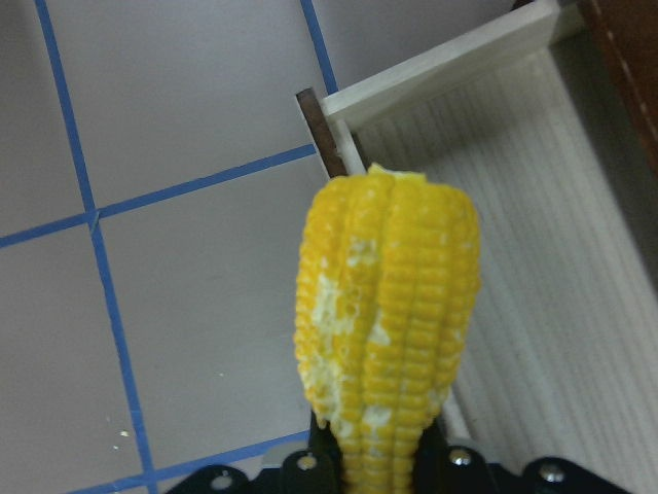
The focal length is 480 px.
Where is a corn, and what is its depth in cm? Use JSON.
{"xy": [389, 275], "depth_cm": 11.1}
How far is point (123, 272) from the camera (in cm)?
43.1
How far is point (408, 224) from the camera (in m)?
0.111
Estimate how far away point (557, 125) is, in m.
0.295
